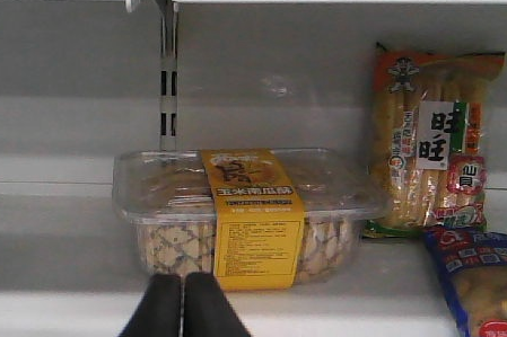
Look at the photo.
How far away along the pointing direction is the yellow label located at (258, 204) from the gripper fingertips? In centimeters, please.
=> About 32.1 centimeters.
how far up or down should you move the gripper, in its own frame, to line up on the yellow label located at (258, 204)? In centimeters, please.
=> Down: 11.7 centimeters.
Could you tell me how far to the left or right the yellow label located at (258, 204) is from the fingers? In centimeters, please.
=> Right: 6.5 centimeters.
